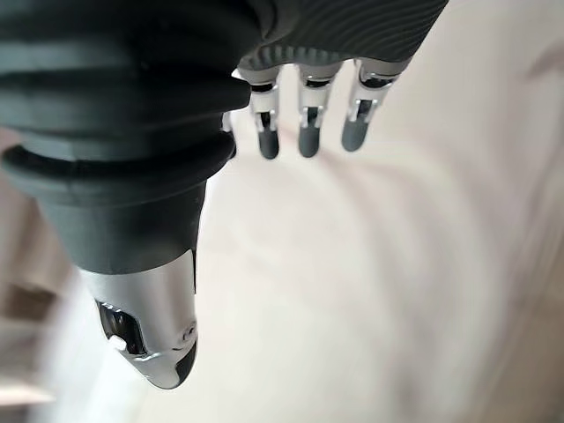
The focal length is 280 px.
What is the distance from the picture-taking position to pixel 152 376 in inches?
3.40

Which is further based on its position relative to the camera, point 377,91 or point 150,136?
point 377,91

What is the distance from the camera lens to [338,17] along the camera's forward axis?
0.225 feet

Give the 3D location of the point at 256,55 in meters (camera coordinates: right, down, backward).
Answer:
(-0.004, -0.055, -0.090)

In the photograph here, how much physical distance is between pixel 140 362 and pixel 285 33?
98mm

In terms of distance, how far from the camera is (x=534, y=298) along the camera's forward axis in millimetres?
316

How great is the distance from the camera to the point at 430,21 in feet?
0.265

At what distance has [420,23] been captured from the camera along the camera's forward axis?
7.8cm

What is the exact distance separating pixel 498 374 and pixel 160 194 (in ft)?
1.363

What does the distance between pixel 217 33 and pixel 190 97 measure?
0.013 metres

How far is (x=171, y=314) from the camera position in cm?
7.4

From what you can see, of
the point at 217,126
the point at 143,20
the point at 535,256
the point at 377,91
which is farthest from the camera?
the point at 535,256

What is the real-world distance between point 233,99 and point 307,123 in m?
0.105

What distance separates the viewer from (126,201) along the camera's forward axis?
2.00 inches

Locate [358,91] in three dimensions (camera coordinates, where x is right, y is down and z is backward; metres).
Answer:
(0.046, -0.068, -0.143)

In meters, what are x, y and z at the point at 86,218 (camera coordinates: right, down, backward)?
(-0.035, -0.001, -0.054)

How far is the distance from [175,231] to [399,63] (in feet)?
0.328

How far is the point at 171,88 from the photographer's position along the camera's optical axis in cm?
4.7

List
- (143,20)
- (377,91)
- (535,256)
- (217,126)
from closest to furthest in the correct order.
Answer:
(143,20) < (217,126) < (377,91) < (535,256)

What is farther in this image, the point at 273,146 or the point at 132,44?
the point at 273,146

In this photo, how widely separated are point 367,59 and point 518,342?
38.3 cm

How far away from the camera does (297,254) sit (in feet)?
1.214

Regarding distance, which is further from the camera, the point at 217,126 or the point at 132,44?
the point at 217,126
